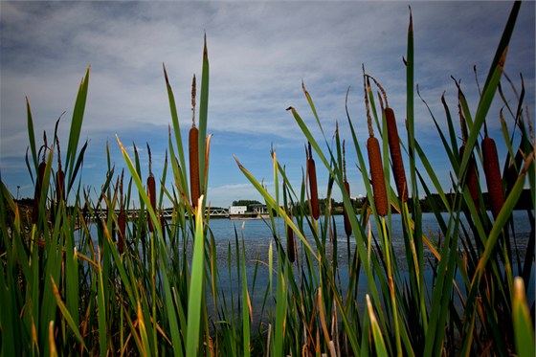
Q: Can I get the width of the cattail plant at pixel (375, 160) in inches?
A: 1.0
Q: would the brown cattail seed head at pixel (396, 155) be more than 2 inches across
Reply YES or NO.
A: NO
Q: Who's farther from the camera here, the cattail plant at pixel (375, 160) or the green cattail leaf at pixel (204, 121)?
A: cattail plant
Q: How much length does the brown cattail seed head at pixel (396, 155) have in inches?
A: 7.5
Q: Estimate the distance between the camera and the brown cattail seed head at pixel (396, 155). (in inches)
A: 33.2
